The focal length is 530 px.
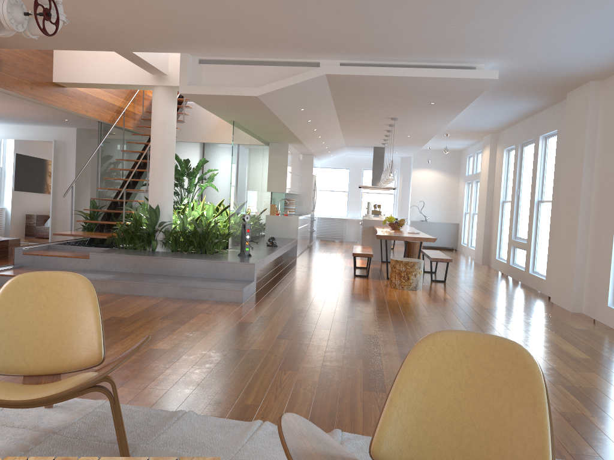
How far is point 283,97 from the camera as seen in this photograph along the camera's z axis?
623cm

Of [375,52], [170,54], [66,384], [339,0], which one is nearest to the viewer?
[66,384]

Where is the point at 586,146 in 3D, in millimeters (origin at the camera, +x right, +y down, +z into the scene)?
(3255, -973, 6188)

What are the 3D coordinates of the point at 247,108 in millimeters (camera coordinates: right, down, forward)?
(-734, -1517, 6612)

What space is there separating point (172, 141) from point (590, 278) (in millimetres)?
5480

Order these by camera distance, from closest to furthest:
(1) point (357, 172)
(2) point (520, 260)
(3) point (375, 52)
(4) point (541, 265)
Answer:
1. (3) point (375, 52)
2. (4) point (541, 265)
3. (2) point (520, 260)
4. (1) point (357, 172)

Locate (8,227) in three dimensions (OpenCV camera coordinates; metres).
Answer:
(-6.00, -0.04, 10.67)

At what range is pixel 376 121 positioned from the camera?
888cm

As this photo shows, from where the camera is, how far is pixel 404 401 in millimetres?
1795

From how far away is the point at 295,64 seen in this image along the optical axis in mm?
5901

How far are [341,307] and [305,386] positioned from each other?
2.56 meters

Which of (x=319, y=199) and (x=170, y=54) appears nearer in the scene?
(x=170, y=54)

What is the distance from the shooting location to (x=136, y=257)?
21.5ft

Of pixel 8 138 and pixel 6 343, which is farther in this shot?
pixel 8 138

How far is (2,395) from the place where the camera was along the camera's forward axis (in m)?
2.03

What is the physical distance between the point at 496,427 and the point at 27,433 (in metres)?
2.09

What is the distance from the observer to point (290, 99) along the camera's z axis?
6392mm

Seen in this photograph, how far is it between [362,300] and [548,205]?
3.49 m

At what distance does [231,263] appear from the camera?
6.43 metres

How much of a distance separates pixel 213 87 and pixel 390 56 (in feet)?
6.37

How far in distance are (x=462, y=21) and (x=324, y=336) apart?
9.46 ft

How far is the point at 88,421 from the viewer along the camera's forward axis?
2661 millimetres
